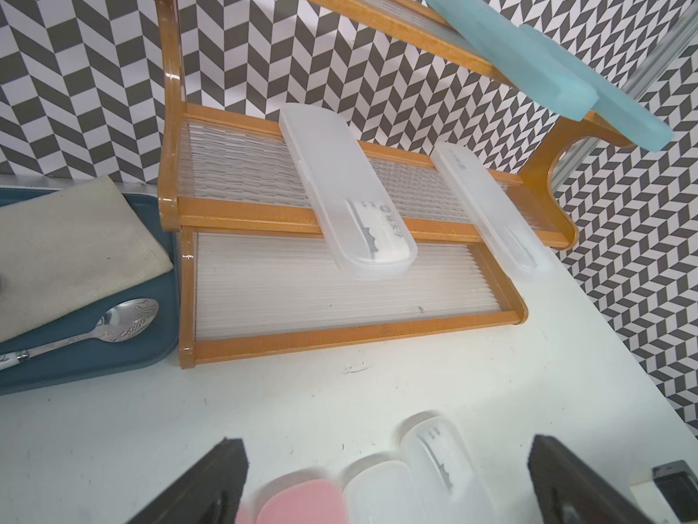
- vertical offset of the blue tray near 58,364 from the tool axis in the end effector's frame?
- Down by 9.8 cm
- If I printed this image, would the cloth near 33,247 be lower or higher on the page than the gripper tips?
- Higher
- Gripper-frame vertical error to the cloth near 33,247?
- Down by 2.5 cm
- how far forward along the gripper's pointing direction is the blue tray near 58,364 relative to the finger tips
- Approx. 14.0 cm
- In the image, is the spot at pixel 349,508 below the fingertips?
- Yes
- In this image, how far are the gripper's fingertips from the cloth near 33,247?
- Approx. 39.8 cm
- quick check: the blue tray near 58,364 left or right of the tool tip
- Left
